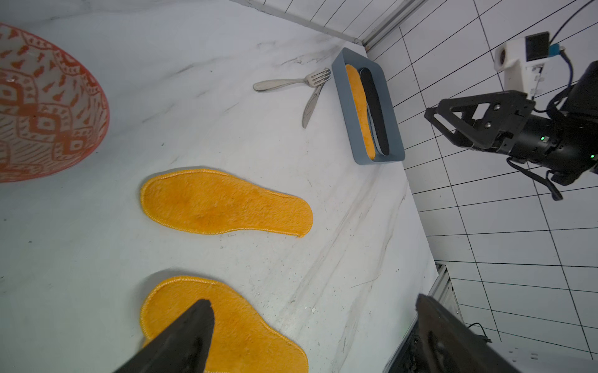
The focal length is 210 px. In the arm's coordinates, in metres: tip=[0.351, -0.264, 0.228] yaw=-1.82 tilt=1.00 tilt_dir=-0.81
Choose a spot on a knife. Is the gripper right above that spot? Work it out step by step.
Knife: pixel (312, 101)
Where the gripper would land: (197, 280)
Offset right in the image ≈ 0.173 m
Offset up in the image ≈ 0.319 m
Image right, in the arm's axes = (cos(yaw), sin(yaw)) = (cos(-1.82), sin(-1.82)) = (-0.247, -0.969)
Image up, in the arm's axes = (-sin(yaw), cos(yaw)) = (0.969, -0.247)
Move = offset right × image right + offset up × image up = 0.173 × (-0.247, -0.969) + 0.319 × (0.969, -0.247) = (0.266, -0.246) m
New position = tip + move = (0.351, -0.264) + (0.266, -0.246) = (0.617, -0.510) m
Distance to move = √(0.266² + (-0.246)²) = 0.362 m
Lined up (within 0.02 m)? 0.362 ≥ 0.02, so no
